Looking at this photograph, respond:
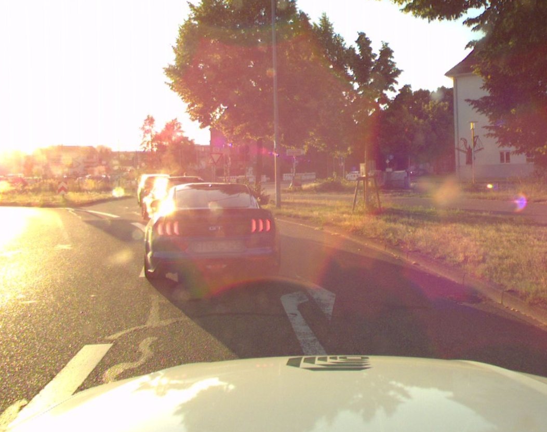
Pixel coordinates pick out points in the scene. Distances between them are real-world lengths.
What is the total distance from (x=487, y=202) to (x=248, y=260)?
1560 centimetres

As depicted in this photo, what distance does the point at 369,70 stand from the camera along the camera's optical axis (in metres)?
15.2

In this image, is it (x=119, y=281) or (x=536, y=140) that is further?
(x=536, y=140)

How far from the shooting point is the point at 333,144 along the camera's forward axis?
117 ft

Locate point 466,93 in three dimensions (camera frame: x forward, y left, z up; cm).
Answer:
(5307, -2151, 1337)

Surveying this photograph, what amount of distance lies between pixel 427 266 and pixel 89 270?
18.2 ft

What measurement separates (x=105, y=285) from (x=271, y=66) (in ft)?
52.0

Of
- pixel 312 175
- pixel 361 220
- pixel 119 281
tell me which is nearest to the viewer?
pixel 119 281

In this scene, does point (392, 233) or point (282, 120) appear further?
point (282, 120)

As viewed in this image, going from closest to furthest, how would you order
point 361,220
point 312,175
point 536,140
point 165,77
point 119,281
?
point 119,281 < point 361,220 < point 536,140 < point 165,77 < point 312,175

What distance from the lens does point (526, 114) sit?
17.5 metres

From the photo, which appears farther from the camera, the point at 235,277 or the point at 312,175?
the point at 312,175

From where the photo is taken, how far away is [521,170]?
166ft

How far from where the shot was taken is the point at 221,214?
673cm

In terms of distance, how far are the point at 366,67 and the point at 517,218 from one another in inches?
248

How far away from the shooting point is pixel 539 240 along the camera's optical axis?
32.4 ft

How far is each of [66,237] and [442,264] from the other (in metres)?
9.80

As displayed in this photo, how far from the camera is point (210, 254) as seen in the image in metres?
6.66

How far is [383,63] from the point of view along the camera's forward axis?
14513 millimetres

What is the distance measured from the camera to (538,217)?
13.8 m

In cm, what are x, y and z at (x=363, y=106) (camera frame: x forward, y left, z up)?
(1553, -290, 345)

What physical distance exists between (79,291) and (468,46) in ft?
24.3

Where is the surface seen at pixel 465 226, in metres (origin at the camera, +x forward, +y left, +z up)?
(12.39, -4.89, -0.27)
